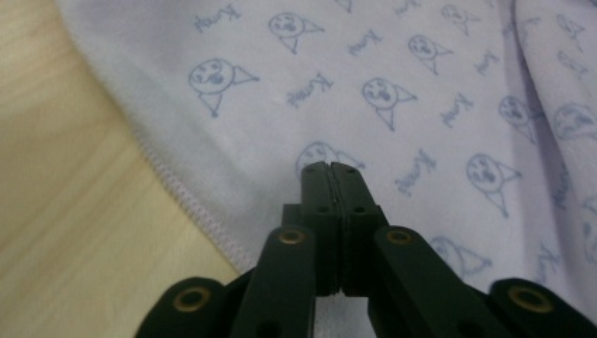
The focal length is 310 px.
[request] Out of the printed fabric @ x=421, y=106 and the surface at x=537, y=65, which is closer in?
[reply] The printed fabric @ x=421, y=106.
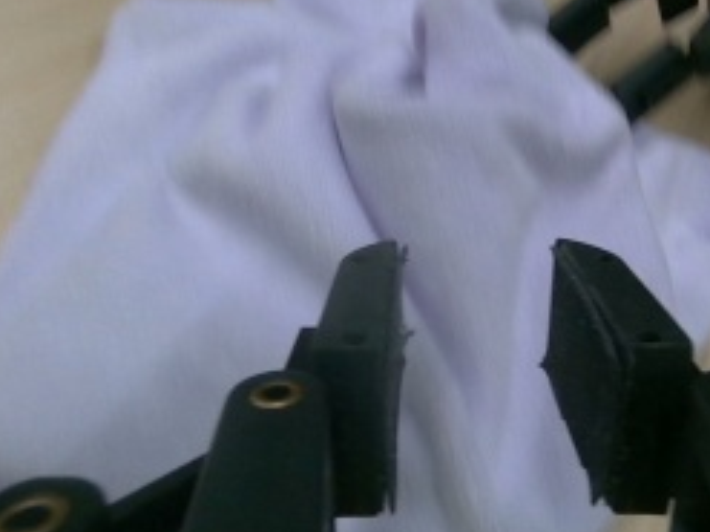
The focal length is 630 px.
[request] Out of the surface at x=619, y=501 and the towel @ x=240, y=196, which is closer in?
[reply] The surface at x=619, y=501.
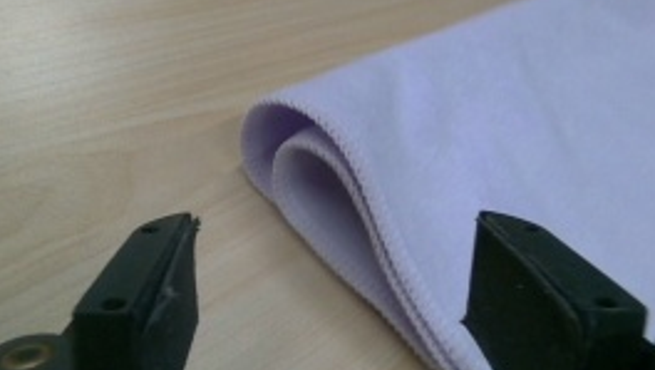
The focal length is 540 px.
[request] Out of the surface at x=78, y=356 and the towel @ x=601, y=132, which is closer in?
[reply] The surface at x=78, y=356.
